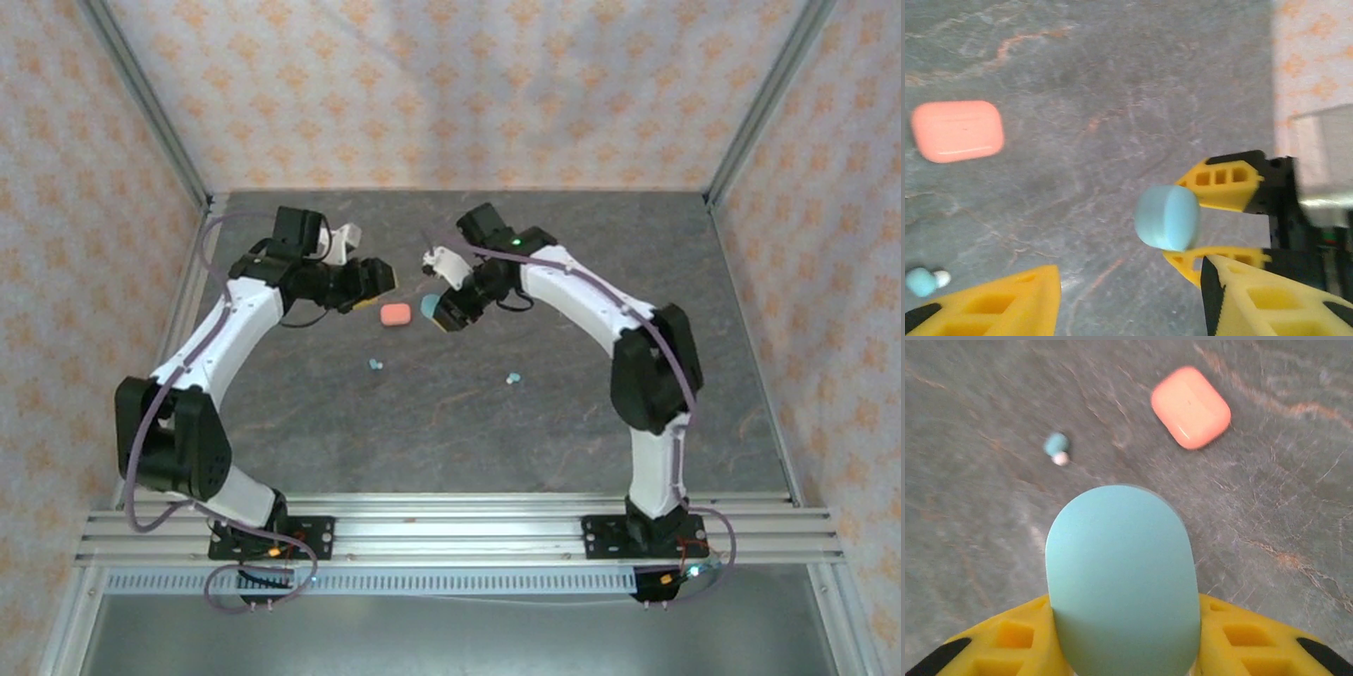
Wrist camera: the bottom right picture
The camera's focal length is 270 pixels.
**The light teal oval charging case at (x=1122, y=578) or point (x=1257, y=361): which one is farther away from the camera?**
point (x=1257, y=361)

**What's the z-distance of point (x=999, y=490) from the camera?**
25.5 centimeters

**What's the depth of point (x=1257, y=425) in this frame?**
20.8 centimeters

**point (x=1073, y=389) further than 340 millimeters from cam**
no

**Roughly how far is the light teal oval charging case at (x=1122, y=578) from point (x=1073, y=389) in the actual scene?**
22.2 centimeters

